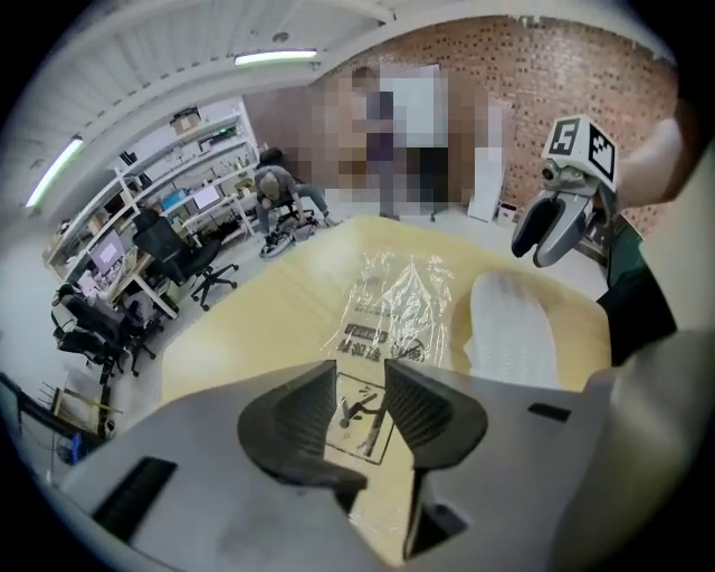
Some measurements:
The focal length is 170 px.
depth from camera for the surface at column 450, row 257
It's roughly 0.28 metres from the lens.
Given the surface at column 515, row 301 and the surface at column 313, row 139, return the one farther from the camera.
Looks like the surface at column 313, row 139.
What depth would a depth sensor at the camera report for the surface at column 475, row 196?
Roughly 1.67 metres.
Can you tell me which is farther away, the surface at column 315, row 141 or the surface at column 253, row 160?
The surface at column 315, row 141 sits farther back.
